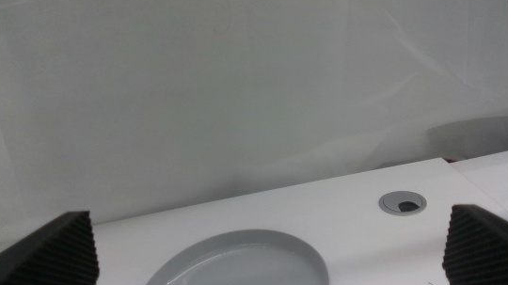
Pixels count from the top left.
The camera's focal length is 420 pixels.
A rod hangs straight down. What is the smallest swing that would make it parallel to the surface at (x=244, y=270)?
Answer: 88°.
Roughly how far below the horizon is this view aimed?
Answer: 20°.
